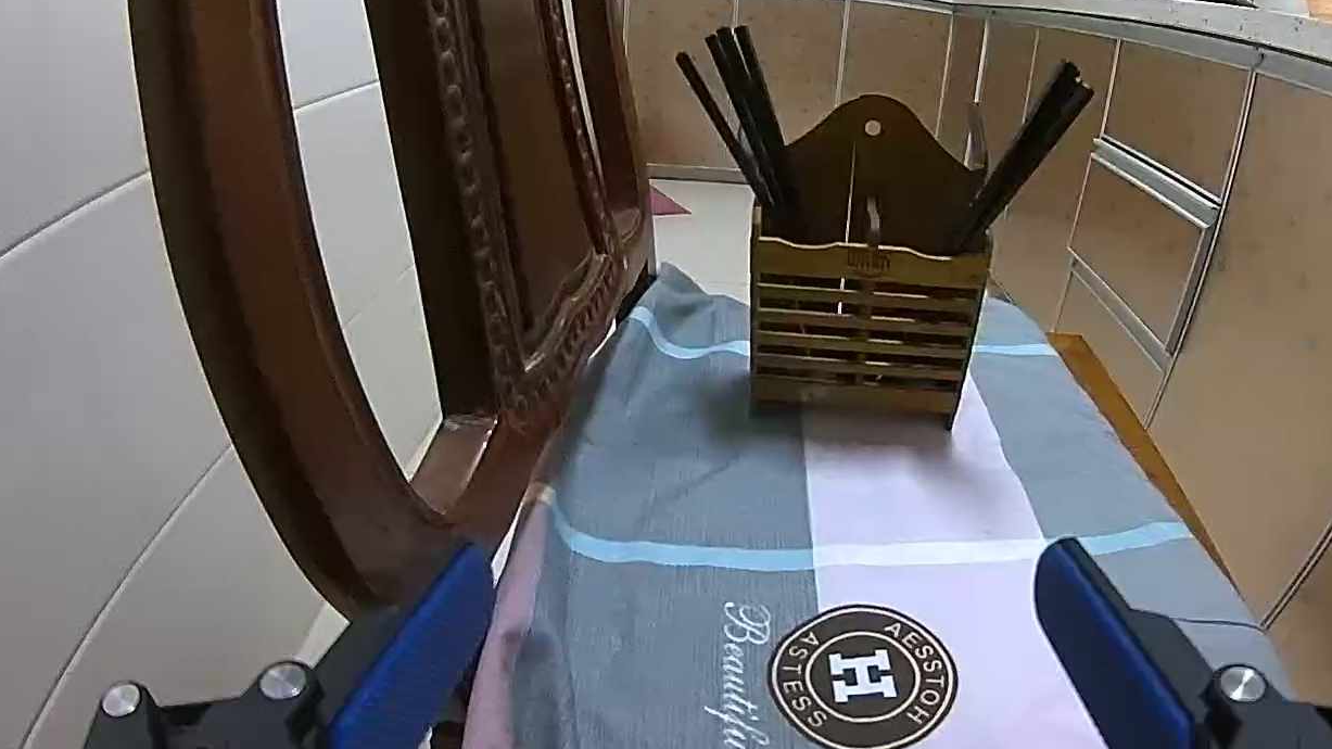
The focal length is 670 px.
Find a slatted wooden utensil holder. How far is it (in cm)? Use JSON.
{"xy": [860, 317], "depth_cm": 40.1}
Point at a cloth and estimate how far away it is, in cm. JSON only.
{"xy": [770, 675], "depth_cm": 27.0}
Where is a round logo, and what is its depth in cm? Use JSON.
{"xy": [860, 680], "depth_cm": 26.6}
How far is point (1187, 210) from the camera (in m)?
0.81
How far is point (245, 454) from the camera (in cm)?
13.7
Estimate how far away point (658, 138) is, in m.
2.33
